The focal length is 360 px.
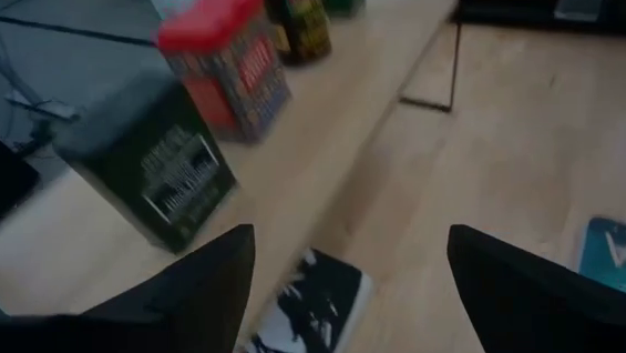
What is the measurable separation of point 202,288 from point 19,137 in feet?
8.529

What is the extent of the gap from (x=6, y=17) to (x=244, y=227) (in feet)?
15.672

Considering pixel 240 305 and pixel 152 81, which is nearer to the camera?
pixel 240 305

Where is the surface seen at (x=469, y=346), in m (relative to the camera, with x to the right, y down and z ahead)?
(0.120, 0.131, 0.271)

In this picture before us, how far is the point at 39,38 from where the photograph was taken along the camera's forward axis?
299.7 cm

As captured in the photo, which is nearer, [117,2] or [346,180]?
[346,180]

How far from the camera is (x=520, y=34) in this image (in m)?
0.513

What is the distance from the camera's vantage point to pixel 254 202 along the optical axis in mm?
213

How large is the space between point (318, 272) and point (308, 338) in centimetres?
5.1

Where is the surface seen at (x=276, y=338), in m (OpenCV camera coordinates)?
(-0.029, 0.128, 0.283)

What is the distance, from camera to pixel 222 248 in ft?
0.285

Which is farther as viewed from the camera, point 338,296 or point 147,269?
point 338,296

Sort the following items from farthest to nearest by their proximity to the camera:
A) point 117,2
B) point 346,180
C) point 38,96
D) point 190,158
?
point 117,2 → point 38,96 → point 346,180 → point 190,158

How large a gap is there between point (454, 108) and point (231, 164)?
319 millimetres

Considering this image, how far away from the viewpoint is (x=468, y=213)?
34.5 cm

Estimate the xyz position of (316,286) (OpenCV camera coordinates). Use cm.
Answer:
(0.3, 9.1, 29.5)

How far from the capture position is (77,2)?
3.387 metres

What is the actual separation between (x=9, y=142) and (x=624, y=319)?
265.5cm

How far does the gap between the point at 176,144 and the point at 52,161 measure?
2111mm

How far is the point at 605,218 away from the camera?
0.298 metres

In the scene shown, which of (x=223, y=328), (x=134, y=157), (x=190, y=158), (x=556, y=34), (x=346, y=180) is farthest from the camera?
(x=556, y=34)

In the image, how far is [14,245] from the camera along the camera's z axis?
0.224m

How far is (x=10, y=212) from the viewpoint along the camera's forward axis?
1.662 m
